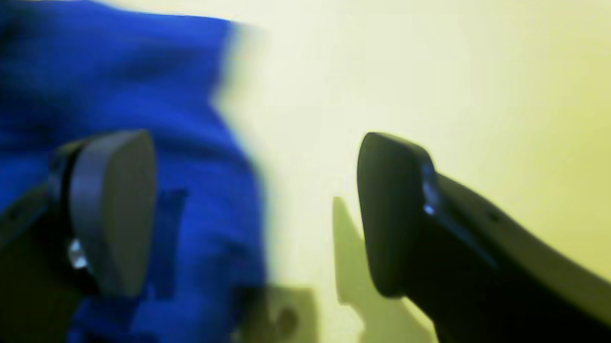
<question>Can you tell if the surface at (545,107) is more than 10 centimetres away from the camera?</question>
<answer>Yes.</answer>
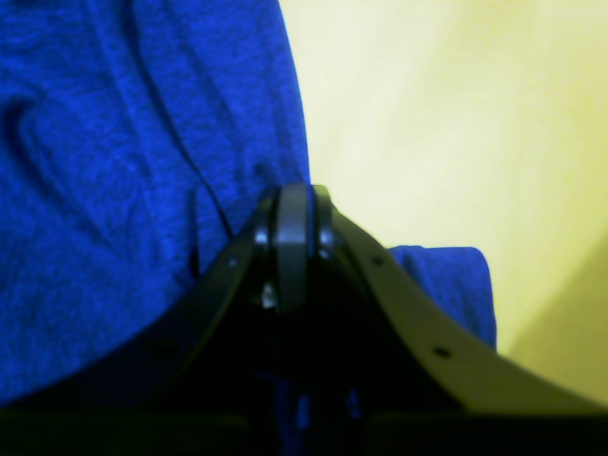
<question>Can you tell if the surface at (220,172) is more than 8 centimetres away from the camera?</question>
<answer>Yes.</answer>
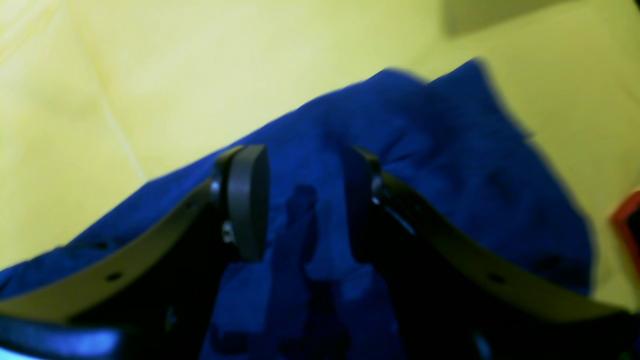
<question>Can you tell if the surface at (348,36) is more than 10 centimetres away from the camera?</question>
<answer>Yes.</answer>
